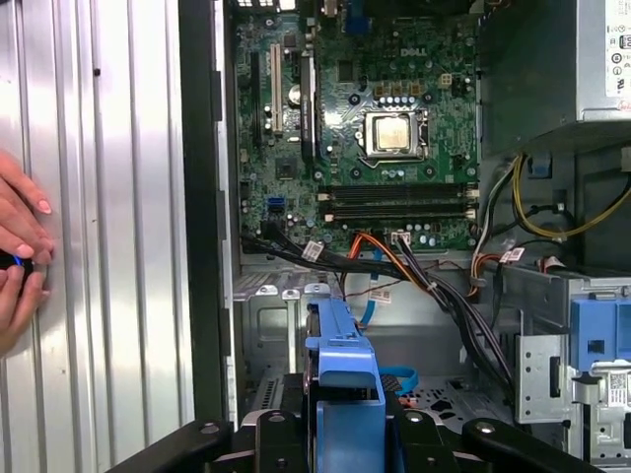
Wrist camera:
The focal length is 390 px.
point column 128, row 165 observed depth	42.3 cm
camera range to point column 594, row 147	36.1 cm
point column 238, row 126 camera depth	40.5 cm
